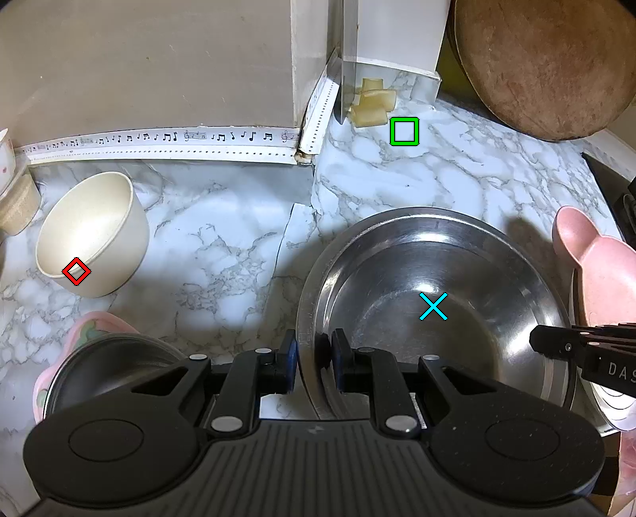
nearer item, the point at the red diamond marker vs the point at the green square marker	the point at the red diamond marker
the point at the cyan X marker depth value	20.5 cm
